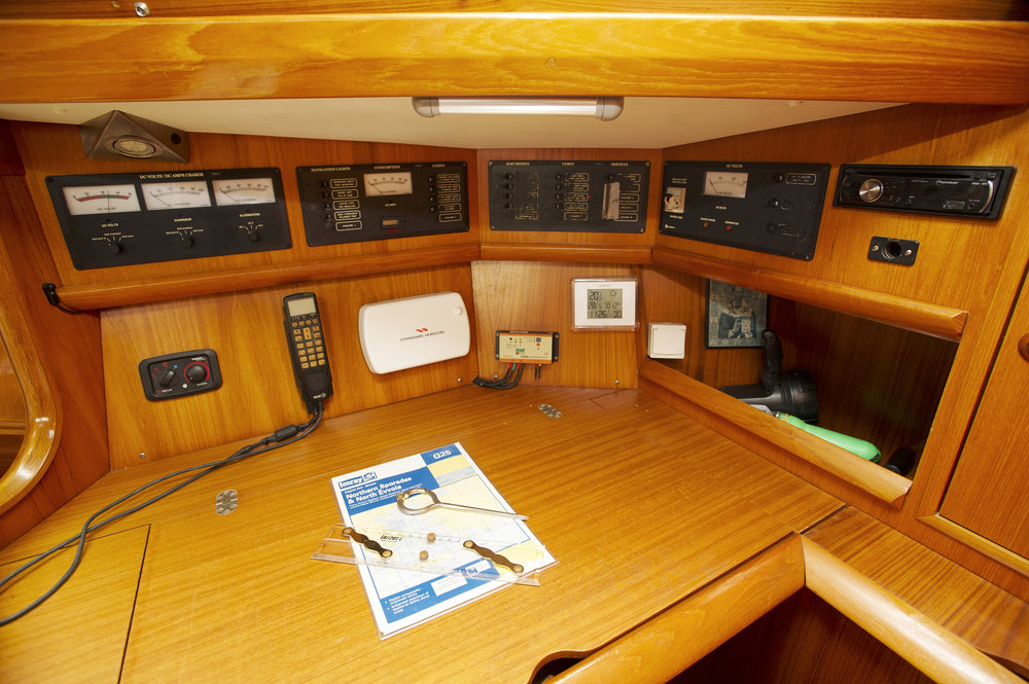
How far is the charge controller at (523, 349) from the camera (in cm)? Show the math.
Opposite edges: (495, 346), (559, 348)
True span ≈ 15.3 cm
Apparent span = √((559 - 495)² + (348 - 346)²) = 64 px
Focal length ≈ 490 px
Distance = focal length × true span / apparent span = 490 × 15.3 / 64 = 117.1 cm
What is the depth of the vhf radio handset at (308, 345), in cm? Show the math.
Opposite edges: (296, 293), (320, 407)
True span ≈ 23.0 cm
Apparent span = √((320 - 296)² + (407 - 293)²) = 116 px
Distance = focal length × true span / apparent span = 490 × 23.0 / 116 = 97.2 cm
